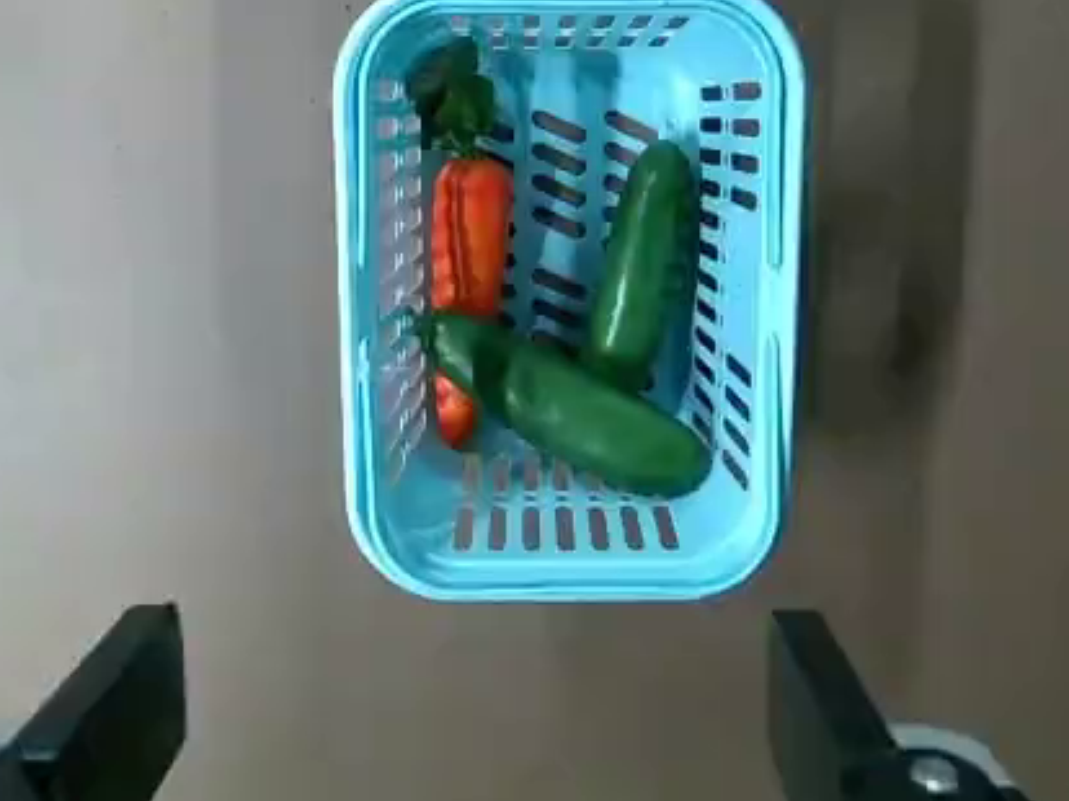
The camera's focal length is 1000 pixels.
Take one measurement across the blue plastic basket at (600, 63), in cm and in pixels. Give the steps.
Real span ≈ 19.6 cm
Edges: (342, 288), (796, 288)
Span in pixels = 796 - 342 = 454 px
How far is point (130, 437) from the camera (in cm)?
59.7
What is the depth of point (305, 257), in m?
0.581
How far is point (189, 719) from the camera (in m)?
0.626
